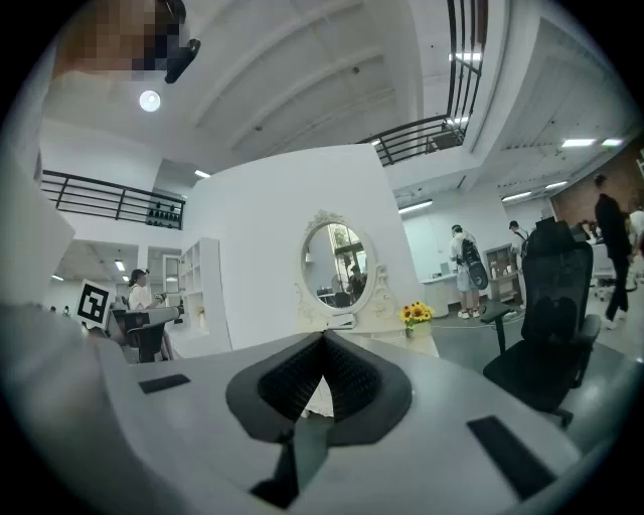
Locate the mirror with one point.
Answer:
(336, 265)

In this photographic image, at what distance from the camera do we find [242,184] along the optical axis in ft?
5.352

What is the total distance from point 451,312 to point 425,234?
1753 millimetres

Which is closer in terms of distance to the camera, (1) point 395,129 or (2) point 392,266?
(2) point 392,266

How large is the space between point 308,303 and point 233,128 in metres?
5.392

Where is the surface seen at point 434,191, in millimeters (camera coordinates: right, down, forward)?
(2393, -1412, 2707)

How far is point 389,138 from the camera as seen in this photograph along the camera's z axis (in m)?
2.514

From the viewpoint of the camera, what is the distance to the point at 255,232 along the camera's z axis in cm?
138.9

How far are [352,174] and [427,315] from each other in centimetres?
97.7

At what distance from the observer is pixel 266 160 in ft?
4.800

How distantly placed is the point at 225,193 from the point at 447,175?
353.8cm

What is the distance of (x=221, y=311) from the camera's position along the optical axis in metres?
1.576

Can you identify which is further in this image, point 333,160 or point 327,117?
point 327,117

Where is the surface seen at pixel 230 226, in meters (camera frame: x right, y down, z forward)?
(-1.100, -0.362, 1.642)

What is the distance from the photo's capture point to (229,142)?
3707 mm

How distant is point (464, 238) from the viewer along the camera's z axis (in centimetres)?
202.1

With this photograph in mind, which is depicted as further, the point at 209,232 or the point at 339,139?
the point at 339,139

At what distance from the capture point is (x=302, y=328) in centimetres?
102.7
